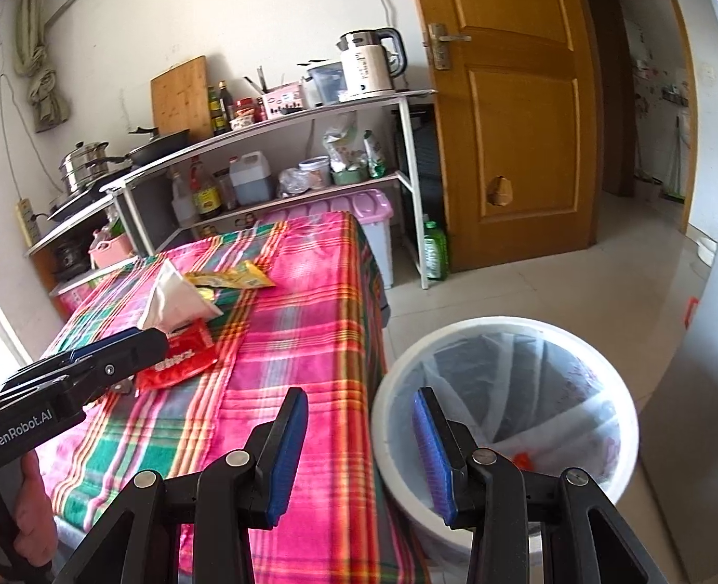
Point to the lined bin, then give the depth in inches. (x=505, y=332), 12.6 in
depth from camera for the spot at (x=339, y=121)
I need it in inches. 42.3
